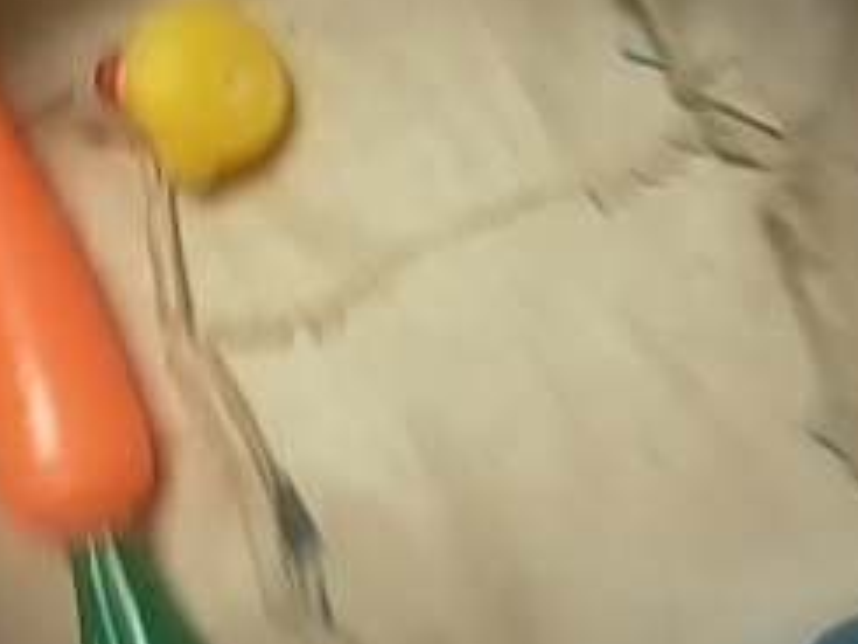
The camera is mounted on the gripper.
> When handing tools across in bottom-to-top image order, which of the orange toy carrot or the yellow duck passes over last? Answer in JSON.
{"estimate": "the yellow duck"}
> If this image were mirrored top-to-bottom, would the yellow duck then be to the left or right of the orange toy carrot? Answer in JSON.
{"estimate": "right"}
> After applying np.flipud to the image, which would appear higher, the orange toy carrot or the yellow duck? Answer in JSON.
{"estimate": "the orange toy carrot"}
> From which side should air be blown at the orange toy carrot to move it toward the photo's middle, left or right? Answer in JSON.
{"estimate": "left"}
> If the camera panned left, would the yellow duck's distance from the centre of the view grow? Answer in JSON.
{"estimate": "no"}
